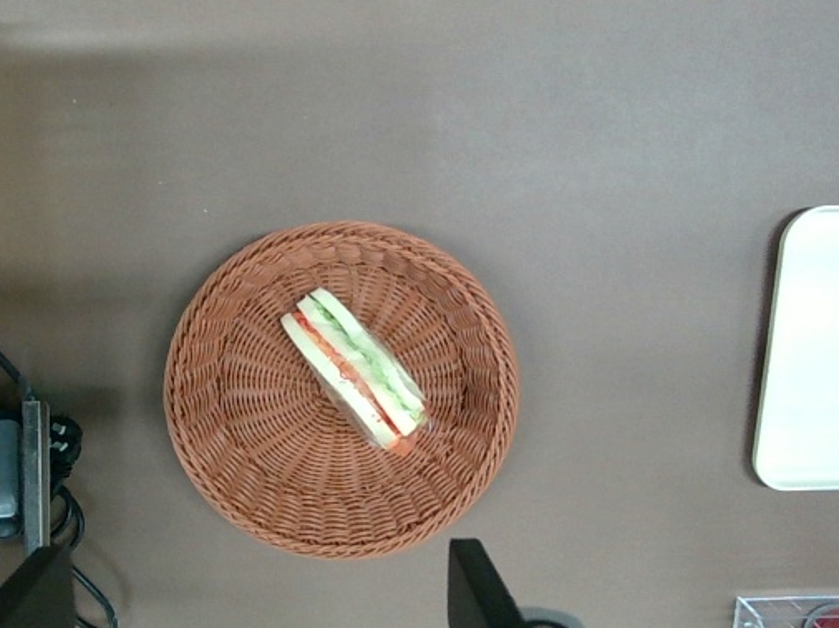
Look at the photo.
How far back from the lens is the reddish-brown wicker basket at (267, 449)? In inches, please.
The reddish-brown wicker basket at (267, 449) sits about 23.1 in away.
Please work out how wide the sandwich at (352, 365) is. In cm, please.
5.3 cm wide.
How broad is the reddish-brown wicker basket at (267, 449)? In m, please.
The reddish-brown wicker basket at (267, 449): about 0.291 m.
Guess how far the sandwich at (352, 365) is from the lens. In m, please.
Looks like 0.488 m.
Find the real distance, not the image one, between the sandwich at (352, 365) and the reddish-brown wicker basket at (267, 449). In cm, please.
Looks like 14.9 cm.
